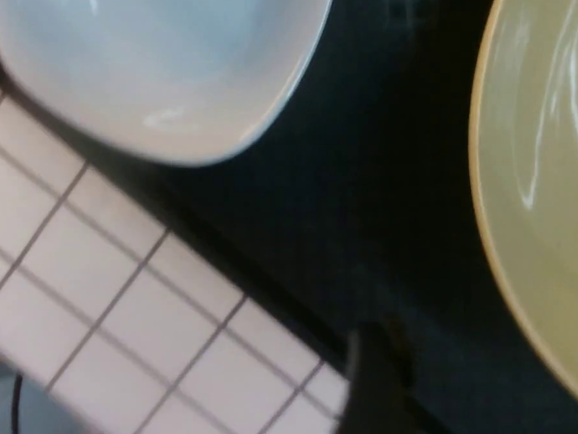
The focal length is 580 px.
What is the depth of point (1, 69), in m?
0.266
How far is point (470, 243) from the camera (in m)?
0.265
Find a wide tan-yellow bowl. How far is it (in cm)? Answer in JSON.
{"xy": [572, 149], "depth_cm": 24.6}
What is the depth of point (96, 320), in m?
0.295
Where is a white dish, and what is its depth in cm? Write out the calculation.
Position in the image: (160, 54)
Edges: (4, 67), (305, 67)
Span in pixels = 305 − 4 = 301 px
Real span ≈ 12.2 cm
Distance = focal length × real span ÷ span in pixels = 580 × 12.2 ÷ 301 = 23.5 cm
